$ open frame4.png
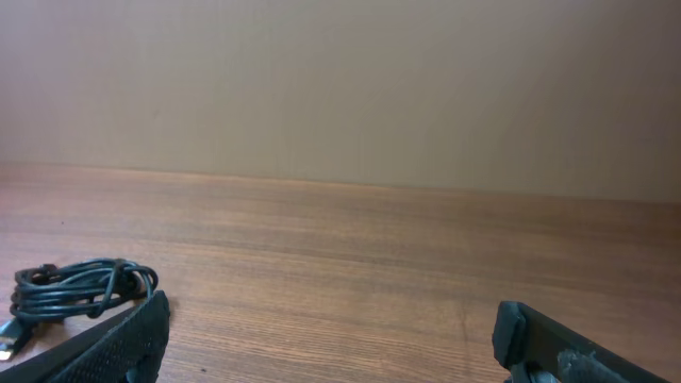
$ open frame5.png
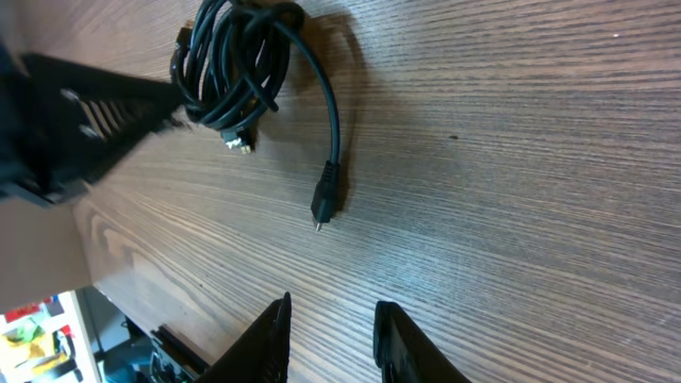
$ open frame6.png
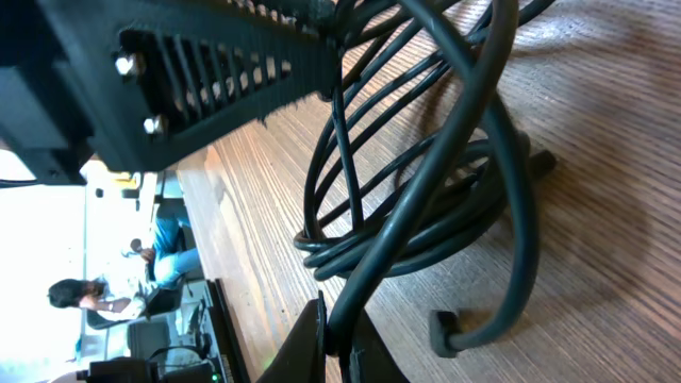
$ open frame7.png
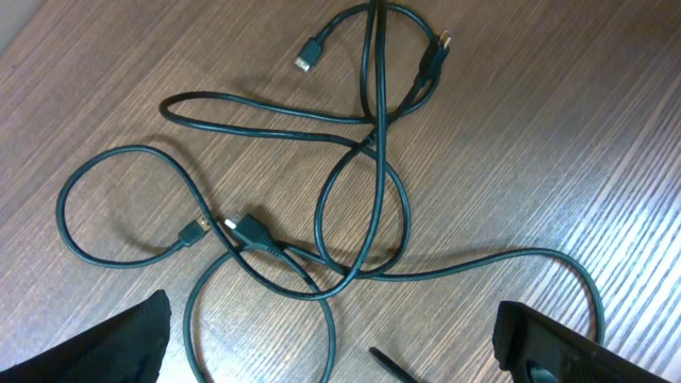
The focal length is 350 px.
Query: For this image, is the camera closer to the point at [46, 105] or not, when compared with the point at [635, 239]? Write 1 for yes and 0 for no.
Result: 0
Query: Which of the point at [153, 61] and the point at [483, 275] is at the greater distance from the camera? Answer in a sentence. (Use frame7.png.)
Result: When the point at [153, 61] and the point at [483, 275] are compared by camera distance, the farther is the point at [153, 61].
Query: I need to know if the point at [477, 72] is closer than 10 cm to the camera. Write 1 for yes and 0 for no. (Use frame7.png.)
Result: 0
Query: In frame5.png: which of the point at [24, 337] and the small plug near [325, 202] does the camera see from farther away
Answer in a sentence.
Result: Between the point at [24, 337] and the small plug near [325, 202], the one lying at greater depth is the point at [24, 337].
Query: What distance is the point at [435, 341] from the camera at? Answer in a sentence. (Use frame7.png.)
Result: The picture puts the point at [435, 341] at a depth of 27.2 cm.
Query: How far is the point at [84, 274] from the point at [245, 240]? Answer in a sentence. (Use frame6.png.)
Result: The Euclidean distance from the point at [84, 274] to the point at [245, 240] measures 267.3 cm.
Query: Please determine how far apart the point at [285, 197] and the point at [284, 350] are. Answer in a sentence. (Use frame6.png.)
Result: The 3D distance between the point at [285, 197] and the point at [284, 350] comes to 27.9 cm.
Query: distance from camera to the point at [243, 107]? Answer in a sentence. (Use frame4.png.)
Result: From where the picture was taken, the point at [243, 107] is about 61.4 cm away.
